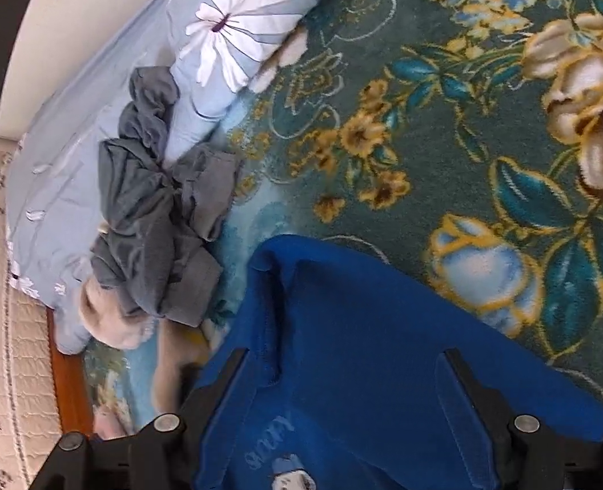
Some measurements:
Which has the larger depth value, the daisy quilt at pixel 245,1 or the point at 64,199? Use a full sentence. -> Given the daisy quilt at pixel 245,1 and the point at 64,199, the farther one from the lens is the point at 64,199.
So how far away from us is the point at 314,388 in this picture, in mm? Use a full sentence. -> In this image, the depth of the point at 314,388 is roughly 230 mm.
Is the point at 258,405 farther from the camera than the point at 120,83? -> No
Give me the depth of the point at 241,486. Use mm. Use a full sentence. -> The estimated depth of the point at 241,486 from the camera is 332 mm.
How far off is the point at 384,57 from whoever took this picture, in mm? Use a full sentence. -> The distance between the lens and the point at 384,57 is 269 mm.
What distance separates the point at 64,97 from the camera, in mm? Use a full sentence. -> The estimated depth of the point at 64,97 from the camera is 812 mm.
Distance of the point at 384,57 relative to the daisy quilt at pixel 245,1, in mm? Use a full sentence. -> Measured point to point, the daisy quilt at pixel 245,1 and the point at 384,57 are 200 mm apart.
